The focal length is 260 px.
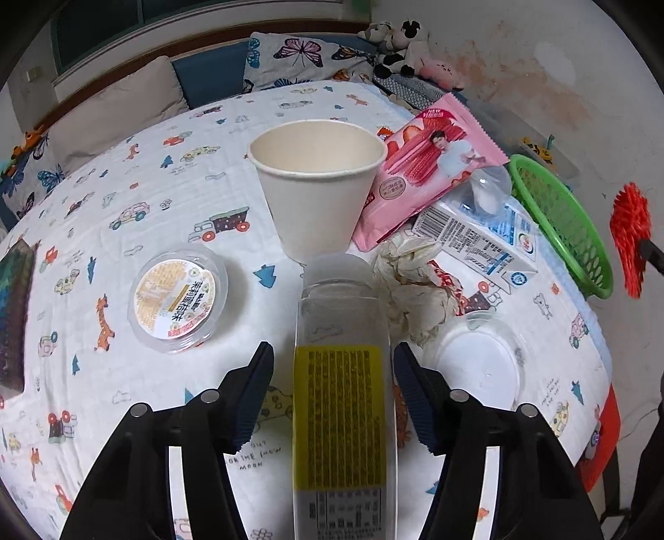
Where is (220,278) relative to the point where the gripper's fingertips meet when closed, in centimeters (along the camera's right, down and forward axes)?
(-6.5, -3.7, 1.1)

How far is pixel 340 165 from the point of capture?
0.505 feet

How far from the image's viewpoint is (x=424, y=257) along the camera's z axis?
0.438 ft

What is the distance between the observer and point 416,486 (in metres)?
0.112

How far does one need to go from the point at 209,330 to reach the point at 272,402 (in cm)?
5.5

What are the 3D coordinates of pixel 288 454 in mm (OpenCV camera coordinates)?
(-24, 98, 121)

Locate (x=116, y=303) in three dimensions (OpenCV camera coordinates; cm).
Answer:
(-17.5, 1.7, 15.3)

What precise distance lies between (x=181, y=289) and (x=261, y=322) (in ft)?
0.180

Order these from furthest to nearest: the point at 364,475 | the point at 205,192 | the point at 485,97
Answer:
the point at 485,97
the point at 205,192
the point at 364,475

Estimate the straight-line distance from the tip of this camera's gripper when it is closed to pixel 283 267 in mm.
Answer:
75

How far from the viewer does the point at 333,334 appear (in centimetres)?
10.5

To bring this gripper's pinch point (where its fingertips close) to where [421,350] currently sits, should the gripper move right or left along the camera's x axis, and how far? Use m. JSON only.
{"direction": "right", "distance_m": 0.059}

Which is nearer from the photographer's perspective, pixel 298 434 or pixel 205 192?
pixel 298 434

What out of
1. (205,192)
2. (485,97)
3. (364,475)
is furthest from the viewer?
(485,97)

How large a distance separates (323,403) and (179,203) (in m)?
0.221

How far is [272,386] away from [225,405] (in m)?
0.072

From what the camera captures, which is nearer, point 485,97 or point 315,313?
point 315,313

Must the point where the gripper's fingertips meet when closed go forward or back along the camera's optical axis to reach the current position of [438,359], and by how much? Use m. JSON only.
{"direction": "forward", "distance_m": 0.023}

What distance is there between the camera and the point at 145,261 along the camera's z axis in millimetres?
174

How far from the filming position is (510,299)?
0.593 ft

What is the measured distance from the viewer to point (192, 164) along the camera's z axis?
238 millimetres

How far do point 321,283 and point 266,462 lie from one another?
107mm

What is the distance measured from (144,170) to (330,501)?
365 mm

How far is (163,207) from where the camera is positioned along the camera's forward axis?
8.02 inches

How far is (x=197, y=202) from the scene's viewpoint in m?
0.208

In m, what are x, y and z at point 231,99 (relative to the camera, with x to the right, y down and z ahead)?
(-0.178, -0.327, 0.343)

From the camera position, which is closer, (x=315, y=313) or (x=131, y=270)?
(x=315, y=313)
